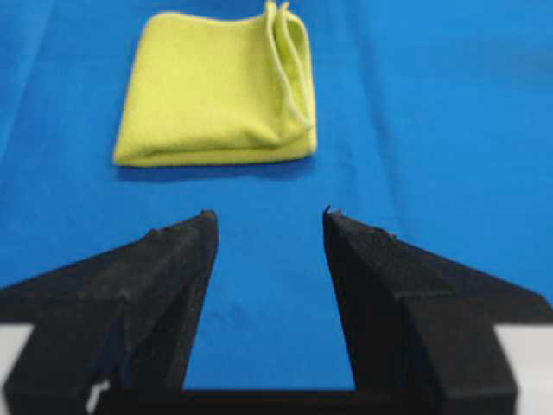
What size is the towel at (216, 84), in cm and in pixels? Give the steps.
Real size ≈ 13.8 cm
Opposite edges: (127, 89), (312, 79)
Size in pixels = √((312 - 127)² + (89 - 79)²) = 185 px
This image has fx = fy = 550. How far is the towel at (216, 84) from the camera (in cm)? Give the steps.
Distance from the camera = focal length · real size / size in pixels = 550 · 13.8 / 185 = 41.0 cm
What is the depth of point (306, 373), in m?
0.300
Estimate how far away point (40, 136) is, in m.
0.415
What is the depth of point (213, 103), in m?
0.394
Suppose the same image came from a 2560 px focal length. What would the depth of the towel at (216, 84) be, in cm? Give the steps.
Distance from the camera = focal length · real size / size in pixels = 2560 · 13.8 / 185 = 191.0 cm
